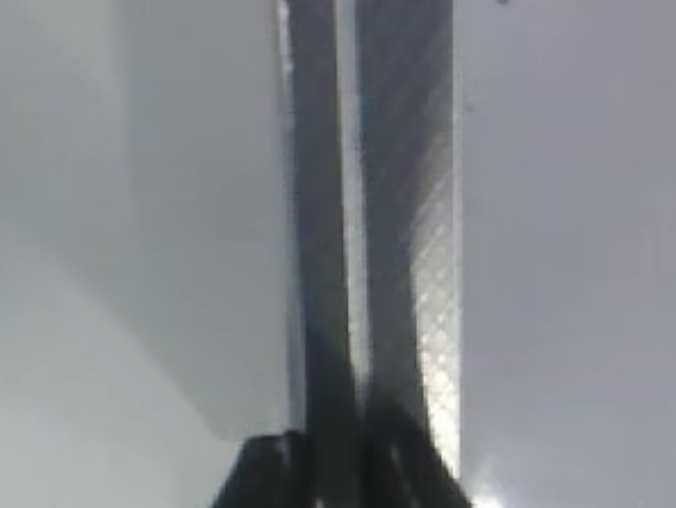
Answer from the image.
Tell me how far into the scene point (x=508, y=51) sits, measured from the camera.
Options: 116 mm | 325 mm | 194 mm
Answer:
116 mm
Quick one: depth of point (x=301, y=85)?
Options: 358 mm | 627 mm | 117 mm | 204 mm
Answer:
117 mm
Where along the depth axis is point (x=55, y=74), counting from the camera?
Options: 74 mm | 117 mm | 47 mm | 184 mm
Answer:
117 mm
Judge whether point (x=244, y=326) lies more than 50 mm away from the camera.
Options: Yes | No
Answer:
Yes
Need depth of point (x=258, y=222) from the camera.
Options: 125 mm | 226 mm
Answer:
125 mm
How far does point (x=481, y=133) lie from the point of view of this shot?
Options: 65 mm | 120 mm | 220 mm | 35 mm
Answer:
120 mm
